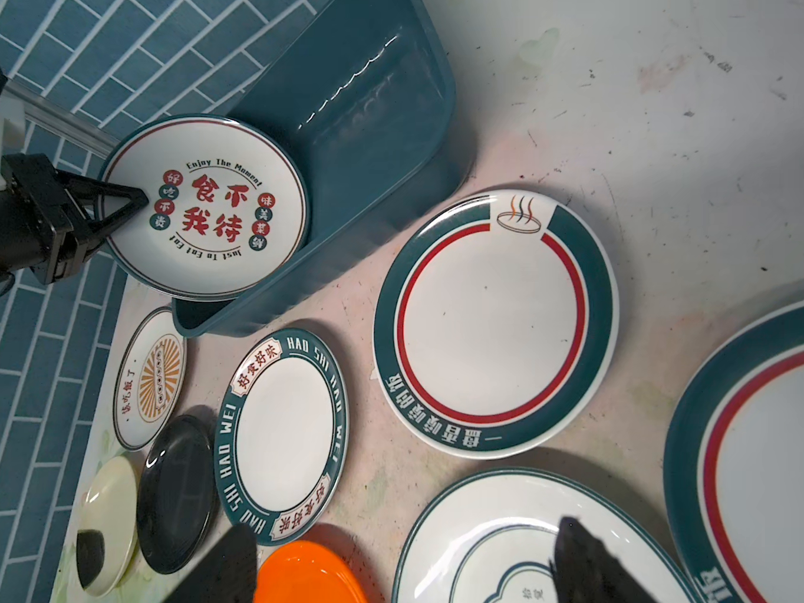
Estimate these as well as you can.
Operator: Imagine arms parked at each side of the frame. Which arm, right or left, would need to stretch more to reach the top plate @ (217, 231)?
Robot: right
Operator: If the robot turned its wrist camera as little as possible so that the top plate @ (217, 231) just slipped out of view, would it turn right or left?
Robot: right
